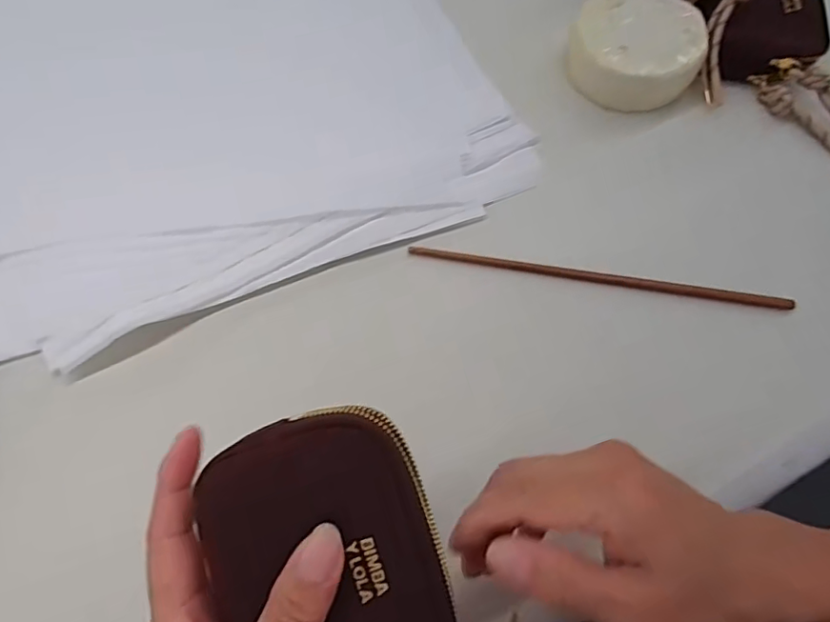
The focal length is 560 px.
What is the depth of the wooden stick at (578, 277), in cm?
36.7
